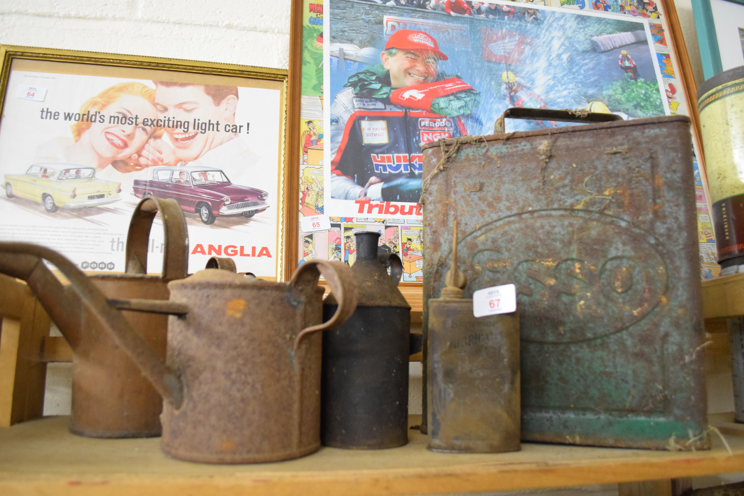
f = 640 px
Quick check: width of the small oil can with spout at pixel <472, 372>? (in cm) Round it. 8 cm
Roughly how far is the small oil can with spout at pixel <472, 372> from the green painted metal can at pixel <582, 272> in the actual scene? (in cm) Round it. 14 cm
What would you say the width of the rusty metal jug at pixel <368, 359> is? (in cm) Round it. 7 cm
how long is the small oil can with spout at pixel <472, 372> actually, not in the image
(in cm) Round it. 19 cm
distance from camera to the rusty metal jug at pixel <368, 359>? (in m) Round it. 0.56 m
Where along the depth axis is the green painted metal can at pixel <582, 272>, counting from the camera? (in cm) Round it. 57 cm
